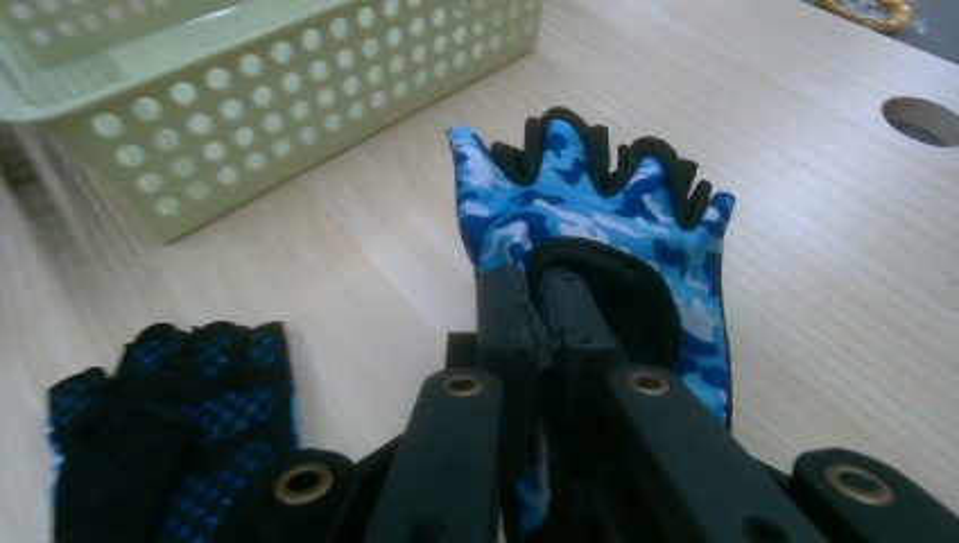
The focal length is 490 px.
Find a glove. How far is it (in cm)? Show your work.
Pixel: (168, 431)
Endpoints: (50, 436), (292, 428)
Apparent span = √((292 - 50)² + (436 - 428)²) = 242 px
True span ≈ 8.7 cm
Distance = focal length × true span / apparent span = 490 × 8.7 / 242 = 17.6 cm
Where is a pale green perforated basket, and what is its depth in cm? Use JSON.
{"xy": [197, 96], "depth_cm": 20.2}
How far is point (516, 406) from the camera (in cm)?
7.6
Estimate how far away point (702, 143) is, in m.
0.287
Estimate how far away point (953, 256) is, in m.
0.240
